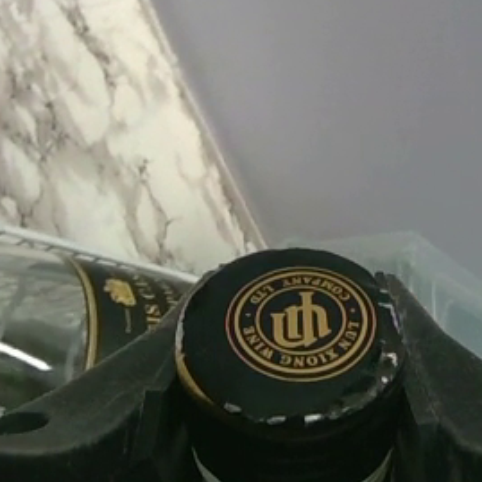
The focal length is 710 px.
Jaw opening for the gold emblem seen at (301, 325)? -> 1.9 cm
